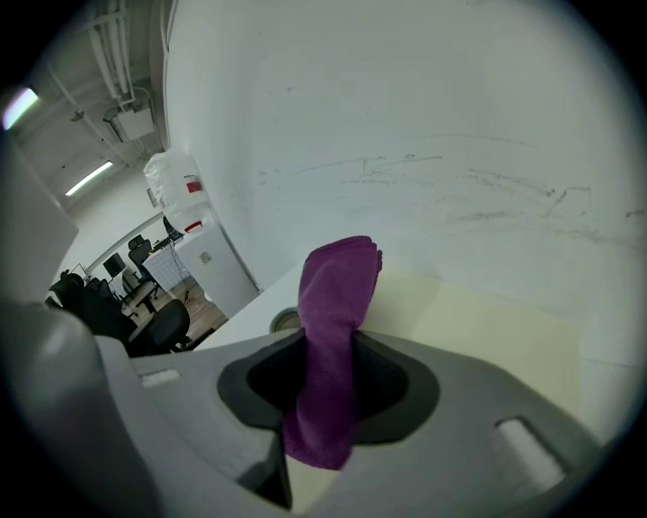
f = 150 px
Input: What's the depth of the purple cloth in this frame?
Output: 0.103 m
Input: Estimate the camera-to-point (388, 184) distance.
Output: 0.127 m
